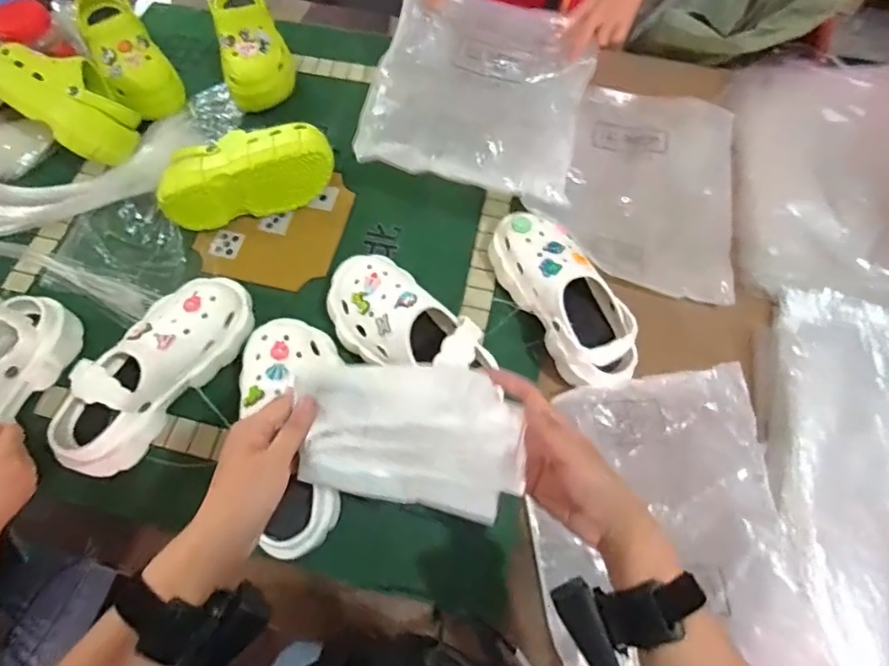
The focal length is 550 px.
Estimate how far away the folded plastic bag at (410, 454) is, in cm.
42.4
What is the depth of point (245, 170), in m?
0.78
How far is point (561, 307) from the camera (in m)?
0.69
